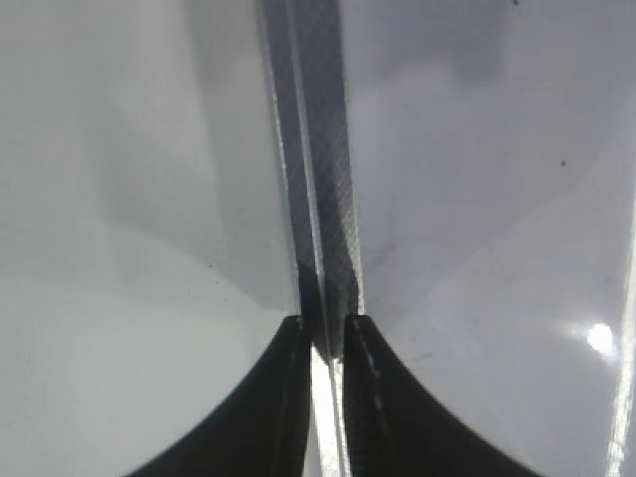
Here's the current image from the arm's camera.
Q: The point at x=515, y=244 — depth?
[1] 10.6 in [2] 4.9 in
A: [2] 4.9 in
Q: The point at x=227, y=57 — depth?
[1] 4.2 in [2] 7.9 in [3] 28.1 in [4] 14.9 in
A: [1] 4.2 in
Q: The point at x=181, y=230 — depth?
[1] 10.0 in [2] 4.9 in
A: [2] 4.9 in
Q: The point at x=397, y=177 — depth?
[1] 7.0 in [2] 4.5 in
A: [2] 4.5 in
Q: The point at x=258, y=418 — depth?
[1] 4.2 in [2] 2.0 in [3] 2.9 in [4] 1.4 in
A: [3] 2.9 in
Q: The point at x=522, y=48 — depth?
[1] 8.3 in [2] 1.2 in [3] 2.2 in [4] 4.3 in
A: [4] 4.3 in
